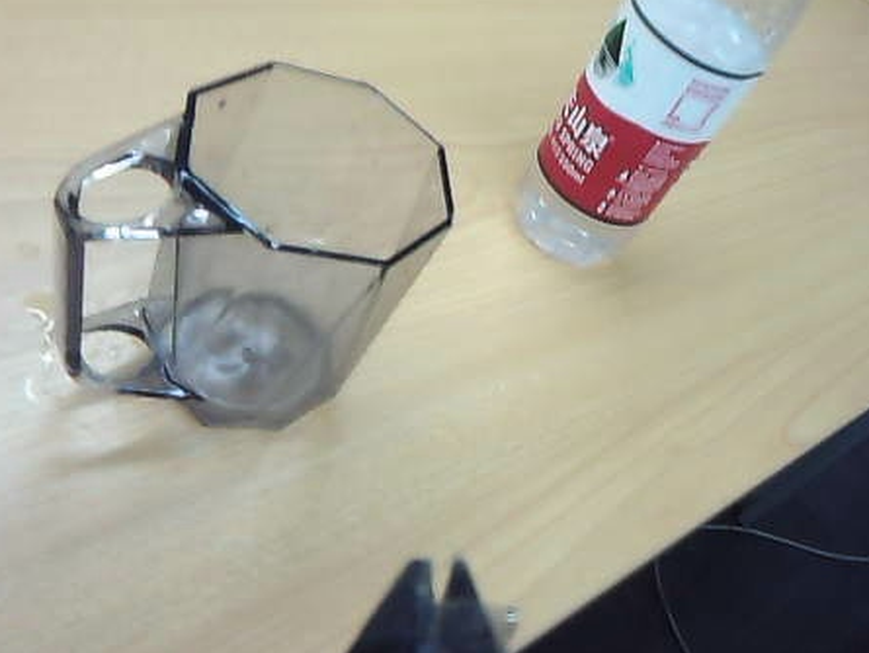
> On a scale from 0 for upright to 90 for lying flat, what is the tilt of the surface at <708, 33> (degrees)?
8 degrees
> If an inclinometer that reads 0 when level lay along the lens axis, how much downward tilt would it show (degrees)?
47 degrees
